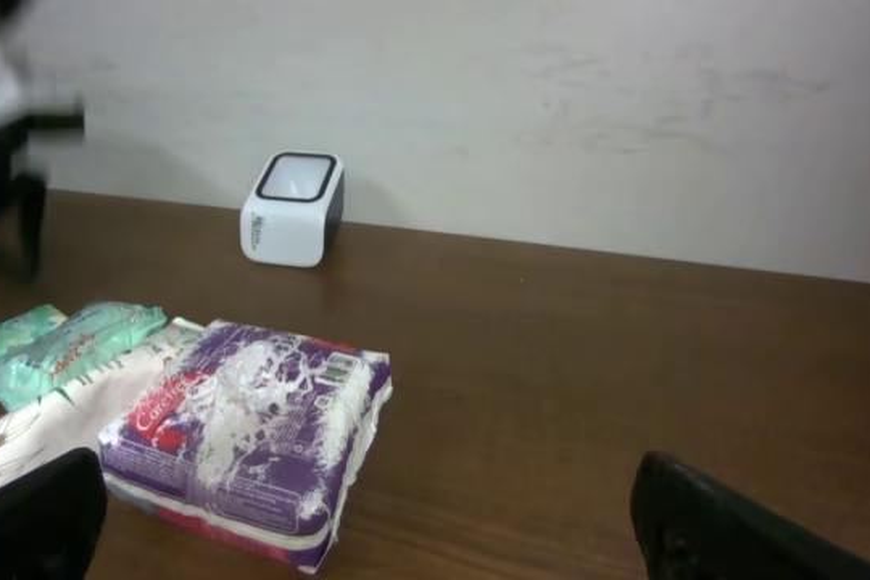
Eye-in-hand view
[request] Say how far the tool tip is from the teal packet at pixel <102, 331>.
[reply] ~32.1 centimeters.
